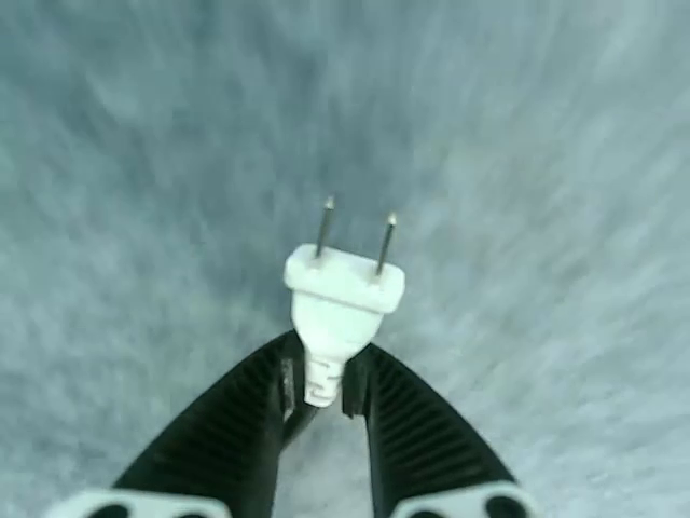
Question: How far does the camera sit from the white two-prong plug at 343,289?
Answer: Roughly 9.7cm.

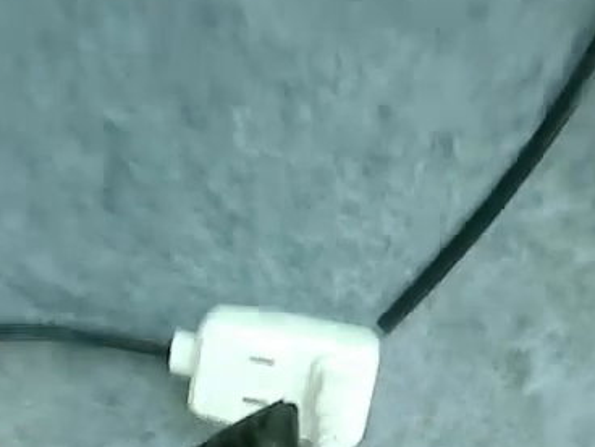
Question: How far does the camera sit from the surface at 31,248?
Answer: Roughly 20.9cm.

